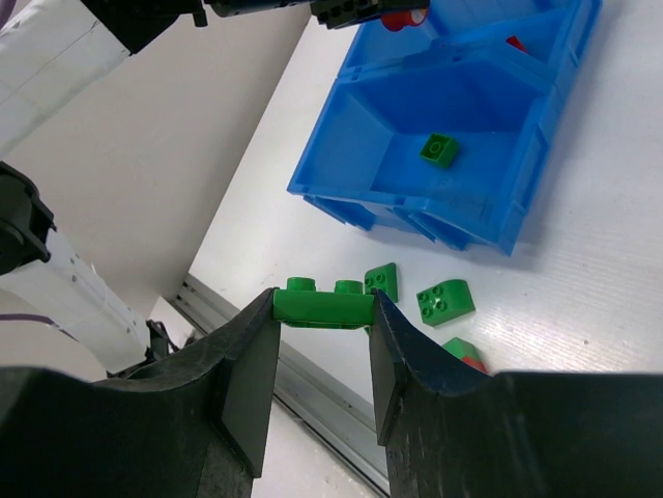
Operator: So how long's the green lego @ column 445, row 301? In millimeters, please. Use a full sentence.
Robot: The object referred to as the green lego @ column 445, row 301 is roughly 50mm long.
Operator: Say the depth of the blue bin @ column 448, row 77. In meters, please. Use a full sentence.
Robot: Measured from the camera, the blue bin @ column 448, row 77 is 0.382m away.
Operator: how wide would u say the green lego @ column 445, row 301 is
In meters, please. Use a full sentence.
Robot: The width across the green lego @ column 445, row 301 works out to 0.035m.
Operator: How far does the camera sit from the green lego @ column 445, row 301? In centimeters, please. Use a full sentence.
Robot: The camera is separated from the green lego @ column 445, row 301 by 38.7cm.
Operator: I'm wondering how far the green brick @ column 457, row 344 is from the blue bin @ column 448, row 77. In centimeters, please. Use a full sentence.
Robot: The blue bin @ column 448, row 77 and the green brick @ column 457, row 344 sit about 24.6cm from each other.
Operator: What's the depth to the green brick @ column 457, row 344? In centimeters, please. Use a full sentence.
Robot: Relative to the camera, the green brick @ column 457, row 344 sits at a depth of 34.8cm.
